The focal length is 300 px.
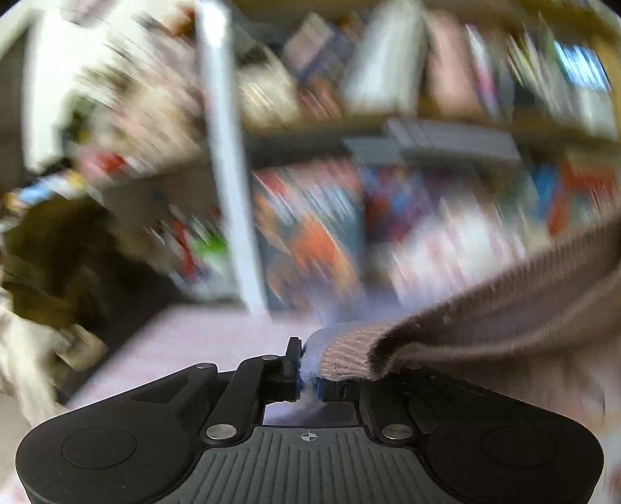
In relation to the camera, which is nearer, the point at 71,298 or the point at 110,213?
the point at 71,298

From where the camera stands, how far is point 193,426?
6.0 cm

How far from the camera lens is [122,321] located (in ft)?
1.391

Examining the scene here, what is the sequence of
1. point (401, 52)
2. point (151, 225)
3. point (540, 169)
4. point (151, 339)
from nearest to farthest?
point (401, 52)
point (151, 339)
point (540, 169)
point (151, 225)

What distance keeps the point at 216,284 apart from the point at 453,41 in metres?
0.655

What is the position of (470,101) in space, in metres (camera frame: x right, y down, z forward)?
(0.260, -0.250, 0.395)

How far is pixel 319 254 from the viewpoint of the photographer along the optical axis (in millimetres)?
466

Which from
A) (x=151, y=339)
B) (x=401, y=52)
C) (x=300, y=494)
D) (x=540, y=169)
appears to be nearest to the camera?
(x=300, y=494)

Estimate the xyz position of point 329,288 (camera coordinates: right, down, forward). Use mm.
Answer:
(30, 57, 464)

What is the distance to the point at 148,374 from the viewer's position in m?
0.343

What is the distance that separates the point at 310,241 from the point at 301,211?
0.160 feet

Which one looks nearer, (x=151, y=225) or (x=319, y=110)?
(x=319, y=110)

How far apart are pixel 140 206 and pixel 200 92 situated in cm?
45.0

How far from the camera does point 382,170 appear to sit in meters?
0.532

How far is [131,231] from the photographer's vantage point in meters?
0.579

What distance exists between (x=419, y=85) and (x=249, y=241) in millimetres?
399

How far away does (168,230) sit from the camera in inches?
28.70

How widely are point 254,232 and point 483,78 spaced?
1.637 ft

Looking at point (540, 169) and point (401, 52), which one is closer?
point (401, 52)

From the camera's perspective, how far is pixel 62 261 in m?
0.397

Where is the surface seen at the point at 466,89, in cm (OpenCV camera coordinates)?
(25.2, -26.9, 38.9)

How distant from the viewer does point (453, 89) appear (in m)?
0.394

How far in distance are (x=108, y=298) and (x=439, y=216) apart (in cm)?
57.5
